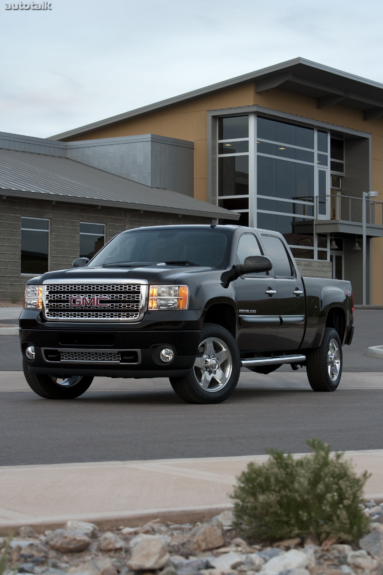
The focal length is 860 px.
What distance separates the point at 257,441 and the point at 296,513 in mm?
3165

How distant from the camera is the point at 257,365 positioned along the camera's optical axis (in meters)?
10.5

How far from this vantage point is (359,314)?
30.6m

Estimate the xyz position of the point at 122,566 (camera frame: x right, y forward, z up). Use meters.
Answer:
(-0.30, 3.74, -1.20)

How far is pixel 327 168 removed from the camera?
4128 cm

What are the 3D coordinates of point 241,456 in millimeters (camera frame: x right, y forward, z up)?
(352, 6141, -1198)

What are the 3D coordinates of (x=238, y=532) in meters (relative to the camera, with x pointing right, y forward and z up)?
(0.23, 4.17, -1.18)

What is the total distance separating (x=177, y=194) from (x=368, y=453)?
101 feet

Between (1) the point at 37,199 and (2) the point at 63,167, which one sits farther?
(2) the point at 63,167

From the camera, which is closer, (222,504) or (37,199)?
(222,504)

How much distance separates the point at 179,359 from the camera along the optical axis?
903 centimetres

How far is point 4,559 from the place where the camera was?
3086 mm

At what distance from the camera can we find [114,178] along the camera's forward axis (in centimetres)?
3562

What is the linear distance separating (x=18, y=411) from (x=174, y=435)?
7.51 ft

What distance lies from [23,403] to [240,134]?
28916 millimetres

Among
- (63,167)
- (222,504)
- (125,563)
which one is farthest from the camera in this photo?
(63,167)

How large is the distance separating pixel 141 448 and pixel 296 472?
9.06 feet

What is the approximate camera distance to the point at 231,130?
37.7 meters

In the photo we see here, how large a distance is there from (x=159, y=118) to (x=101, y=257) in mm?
30472

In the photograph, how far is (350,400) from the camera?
35.3 feet

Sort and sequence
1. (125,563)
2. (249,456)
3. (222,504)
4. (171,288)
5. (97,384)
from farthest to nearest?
(97,384), (171,288), (249,456), (222,504), (125,563)

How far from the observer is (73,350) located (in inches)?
364

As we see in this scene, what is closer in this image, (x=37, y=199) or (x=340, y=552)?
(x=340, y=552)
